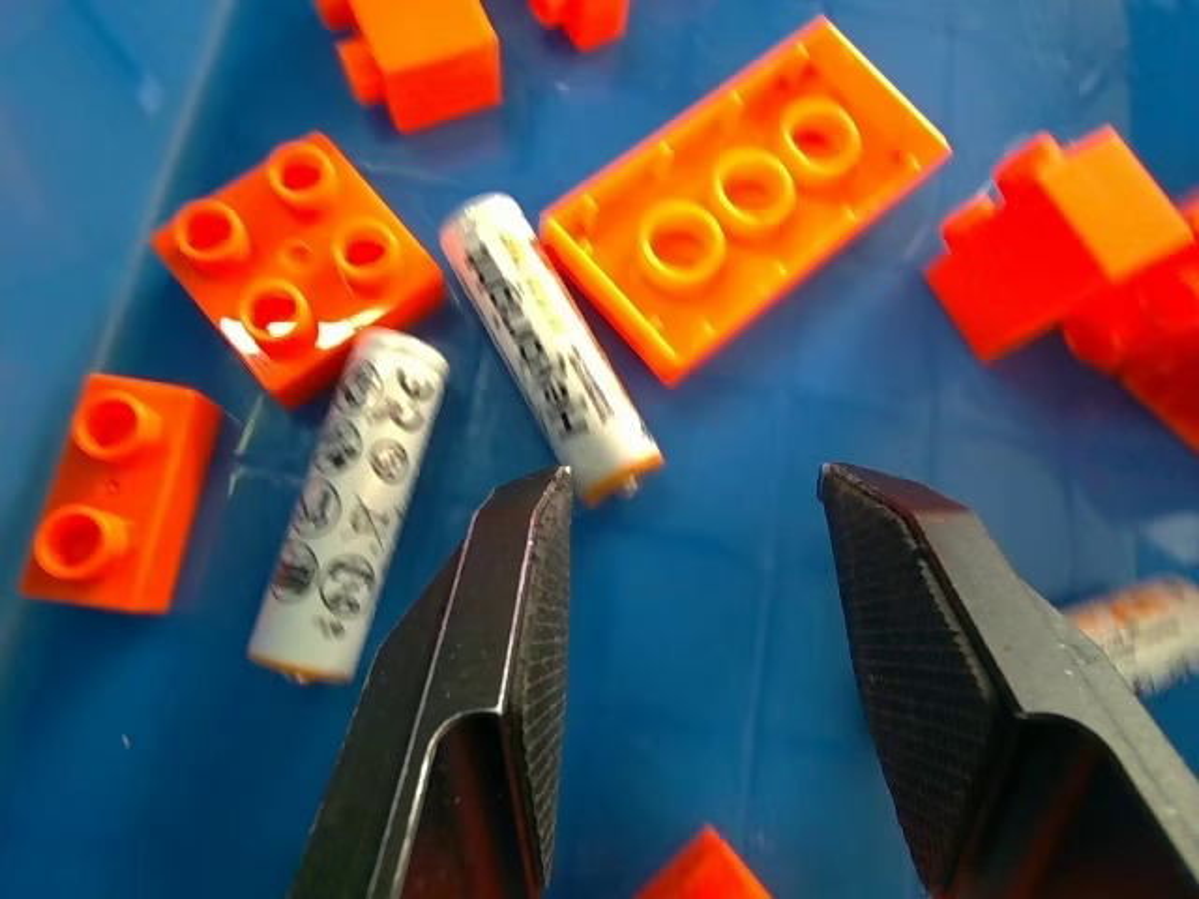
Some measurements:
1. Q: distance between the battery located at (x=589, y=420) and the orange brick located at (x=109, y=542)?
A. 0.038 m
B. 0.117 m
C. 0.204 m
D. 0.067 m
D.
